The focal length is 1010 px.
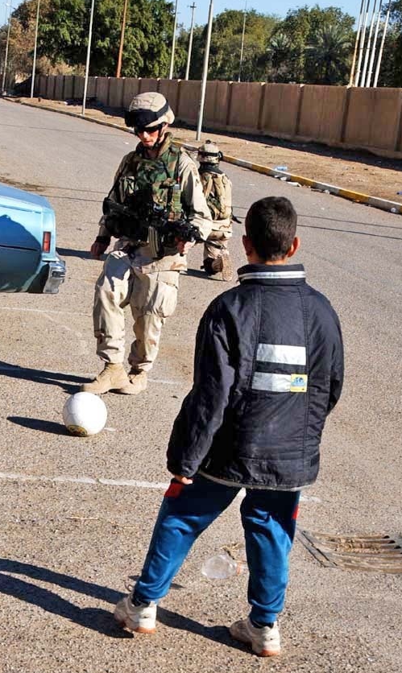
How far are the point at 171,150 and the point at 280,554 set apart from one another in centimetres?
338

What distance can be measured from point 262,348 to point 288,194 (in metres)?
19.7

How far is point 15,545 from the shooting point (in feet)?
13.8

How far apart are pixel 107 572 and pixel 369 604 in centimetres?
105

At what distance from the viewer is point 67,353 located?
756 centimetres

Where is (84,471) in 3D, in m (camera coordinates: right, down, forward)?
(-0.60, 0.69, 5.18)

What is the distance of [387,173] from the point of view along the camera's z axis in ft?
92.5

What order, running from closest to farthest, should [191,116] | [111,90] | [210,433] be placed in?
[210,433] < [191,116] < [111,90]

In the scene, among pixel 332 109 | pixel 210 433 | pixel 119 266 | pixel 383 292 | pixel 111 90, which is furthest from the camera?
pixel 111 90

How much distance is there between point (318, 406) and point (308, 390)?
0.08m

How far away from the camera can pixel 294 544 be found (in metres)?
4.60

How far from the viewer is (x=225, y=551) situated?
4.36m

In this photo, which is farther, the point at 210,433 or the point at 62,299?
the point at 62,299

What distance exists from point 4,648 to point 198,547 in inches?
47.8

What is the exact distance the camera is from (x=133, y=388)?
6.66m

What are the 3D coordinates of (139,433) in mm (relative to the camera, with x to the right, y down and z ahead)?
(-357, 566, 5912)

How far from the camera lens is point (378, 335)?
9.30m

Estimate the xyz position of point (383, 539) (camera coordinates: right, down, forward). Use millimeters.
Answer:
(859, 960, 4780)

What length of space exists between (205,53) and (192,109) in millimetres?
20852

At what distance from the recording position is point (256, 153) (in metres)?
33.8

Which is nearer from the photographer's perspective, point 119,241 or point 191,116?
point 119,241

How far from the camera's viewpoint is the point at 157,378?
7.19 meters

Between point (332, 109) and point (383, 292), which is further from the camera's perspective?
point (332, 109)
